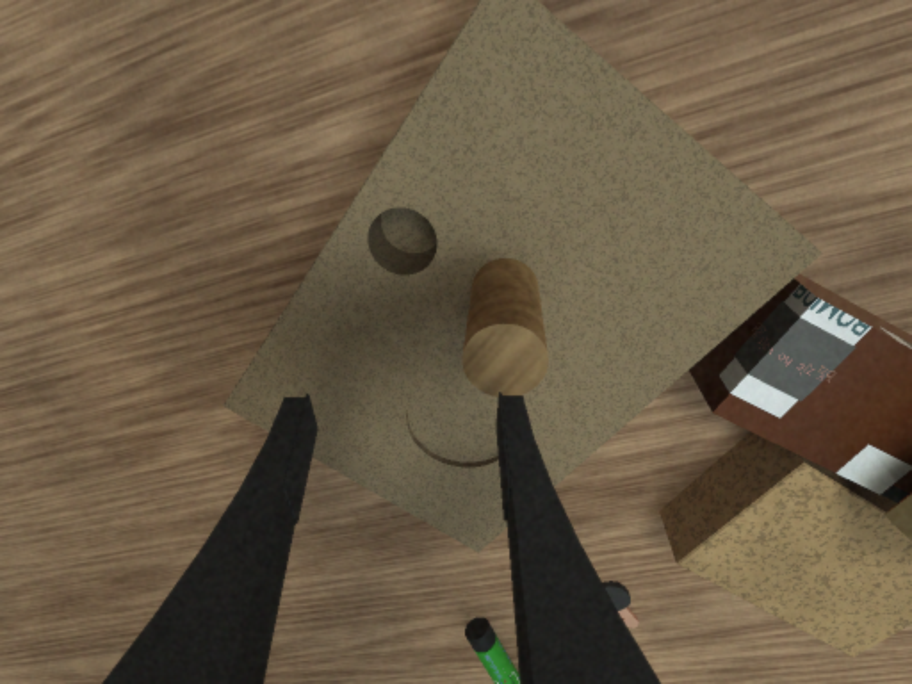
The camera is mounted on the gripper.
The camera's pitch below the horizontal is 61°.
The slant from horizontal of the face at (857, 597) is 0°.
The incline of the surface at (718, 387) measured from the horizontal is 90°.
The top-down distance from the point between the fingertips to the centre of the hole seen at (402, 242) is 0.8 in.
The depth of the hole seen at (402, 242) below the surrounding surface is 0.9 in.
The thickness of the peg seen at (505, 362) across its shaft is 0.9 in.
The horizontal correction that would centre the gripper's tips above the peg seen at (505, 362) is 0.9 in.
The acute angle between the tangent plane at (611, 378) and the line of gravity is 90°.
